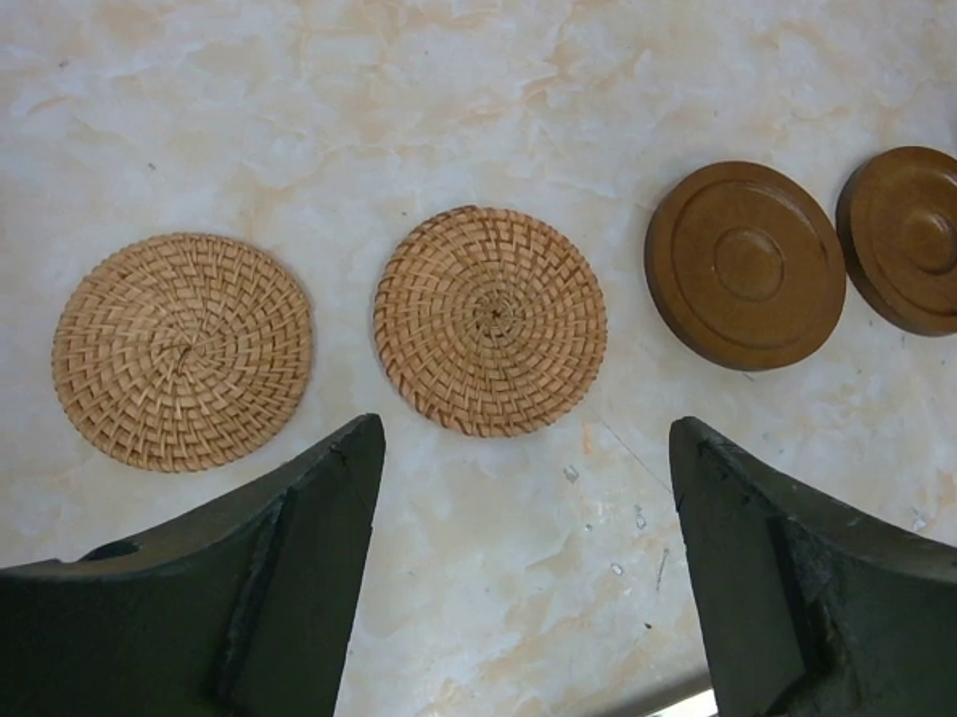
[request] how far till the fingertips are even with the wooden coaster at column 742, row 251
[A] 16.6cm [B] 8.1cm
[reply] [A]
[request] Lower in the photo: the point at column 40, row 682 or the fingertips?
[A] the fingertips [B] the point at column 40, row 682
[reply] [B]
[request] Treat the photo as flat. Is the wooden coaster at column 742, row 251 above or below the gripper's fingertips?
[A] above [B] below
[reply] [A]
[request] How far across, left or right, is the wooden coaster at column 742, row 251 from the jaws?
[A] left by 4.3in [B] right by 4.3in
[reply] [B]
